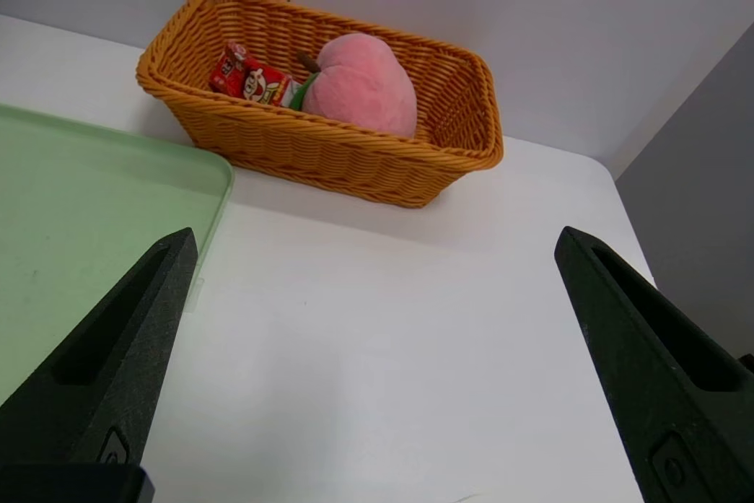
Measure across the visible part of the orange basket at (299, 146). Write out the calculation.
Physical size ≈ 28.9 cm
Opposite edges: (142, 55), (502, 144)
Size in pixels = √((502 - 142)² + (144 - 55)²) = 371 px
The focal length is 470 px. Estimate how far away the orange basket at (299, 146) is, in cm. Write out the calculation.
Depth = focal length · physical size / size in pixels = 470 · 28.9 / 371 = 36.6 cm
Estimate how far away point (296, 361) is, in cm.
31.7
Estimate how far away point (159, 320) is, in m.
0.094
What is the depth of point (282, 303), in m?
0.345
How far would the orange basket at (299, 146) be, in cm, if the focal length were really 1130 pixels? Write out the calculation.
Depth = focal length · physical size / size in pixels = 1130 · 28.9 / 371 = 88.0 cm
